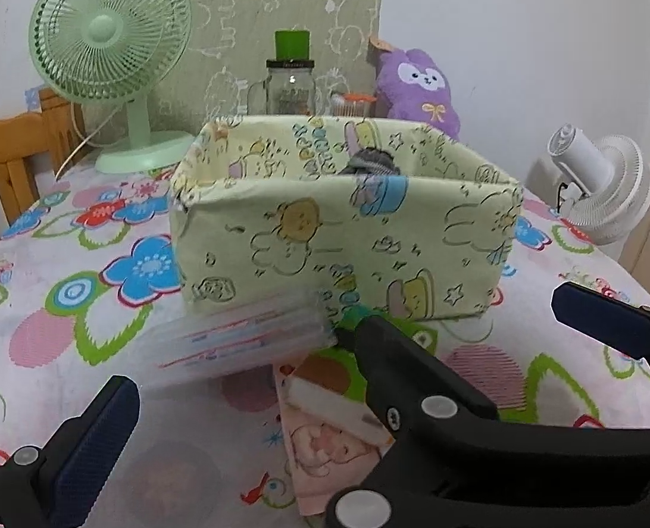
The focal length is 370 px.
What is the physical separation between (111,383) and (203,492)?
7.8 cm

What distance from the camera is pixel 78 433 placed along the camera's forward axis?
0.068 m

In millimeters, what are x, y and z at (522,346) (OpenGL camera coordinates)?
(137, -54, -221)

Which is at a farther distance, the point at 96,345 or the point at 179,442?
the point at 96,345

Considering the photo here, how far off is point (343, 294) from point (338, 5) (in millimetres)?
590

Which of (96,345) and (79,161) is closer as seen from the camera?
(96,345)

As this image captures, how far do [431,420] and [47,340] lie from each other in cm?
24.4

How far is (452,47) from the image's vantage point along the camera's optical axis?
62.4 cm

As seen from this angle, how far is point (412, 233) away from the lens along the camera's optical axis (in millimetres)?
192

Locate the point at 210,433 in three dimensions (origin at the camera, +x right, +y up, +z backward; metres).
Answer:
(-0.054, -0.083, -0.158)

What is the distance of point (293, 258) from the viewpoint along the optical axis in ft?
0.612

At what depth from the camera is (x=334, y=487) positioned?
0.441ft

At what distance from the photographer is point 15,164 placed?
0.508 metres

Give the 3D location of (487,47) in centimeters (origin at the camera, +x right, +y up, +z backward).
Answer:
(36.1, 46.2, -63.2)

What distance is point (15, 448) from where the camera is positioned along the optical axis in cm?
12.3

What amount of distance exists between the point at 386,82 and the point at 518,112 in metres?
0.386

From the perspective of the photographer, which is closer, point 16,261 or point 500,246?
point 500,246

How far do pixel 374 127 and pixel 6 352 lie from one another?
34.1 centimetres

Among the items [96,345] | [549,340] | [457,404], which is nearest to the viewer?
[457,404]

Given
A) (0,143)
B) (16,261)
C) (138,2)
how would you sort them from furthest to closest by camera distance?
(0,143)
(138,2)
(16,261)

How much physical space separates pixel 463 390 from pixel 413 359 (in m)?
0.016

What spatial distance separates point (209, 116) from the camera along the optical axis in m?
0.610

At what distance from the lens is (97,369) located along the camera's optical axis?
0.180 m
